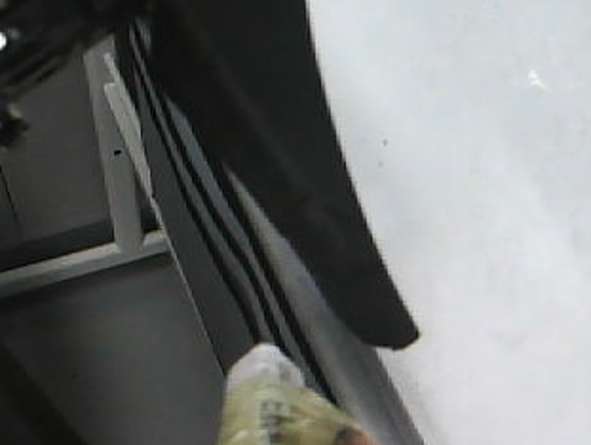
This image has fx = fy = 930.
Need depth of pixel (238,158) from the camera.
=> about 158 mm
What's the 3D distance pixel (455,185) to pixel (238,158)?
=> about 163 mm
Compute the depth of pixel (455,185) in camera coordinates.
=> about 309 mm
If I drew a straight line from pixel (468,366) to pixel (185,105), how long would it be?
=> about 157 mm
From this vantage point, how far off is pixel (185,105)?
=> about 167 mm
